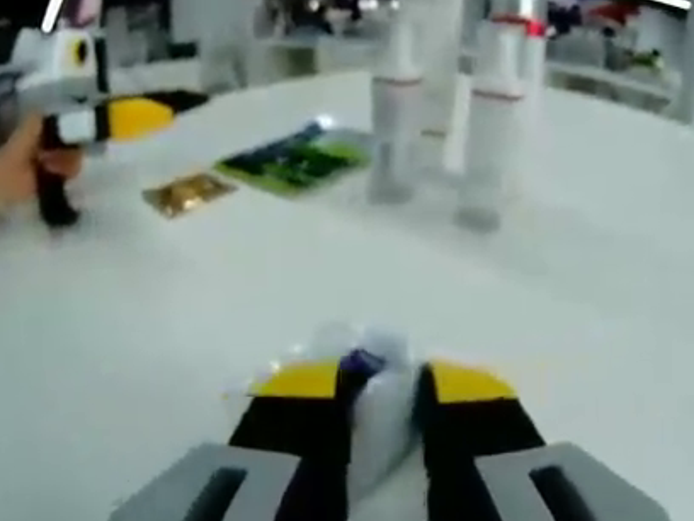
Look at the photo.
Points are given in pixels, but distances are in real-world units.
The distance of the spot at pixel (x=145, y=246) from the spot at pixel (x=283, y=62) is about 340 cm.
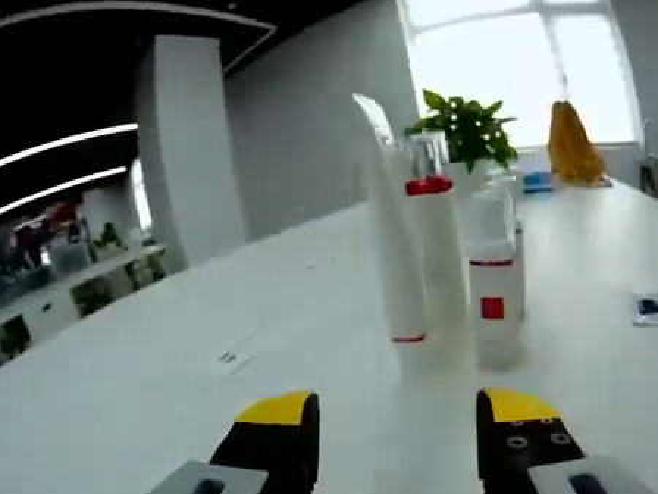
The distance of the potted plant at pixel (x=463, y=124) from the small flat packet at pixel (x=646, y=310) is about 80 cm.
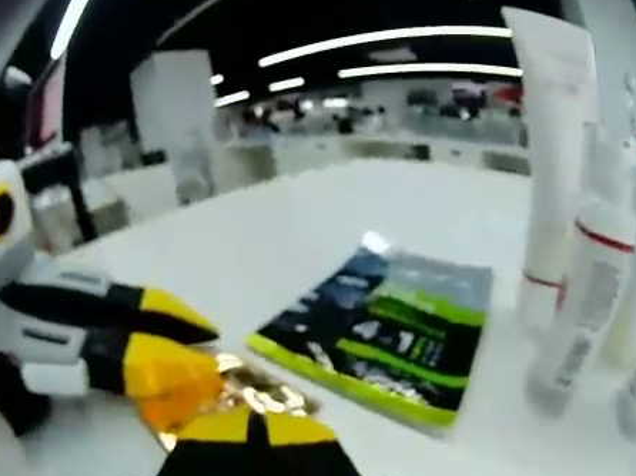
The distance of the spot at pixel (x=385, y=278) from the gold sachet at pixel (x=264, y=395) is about 13 cm.
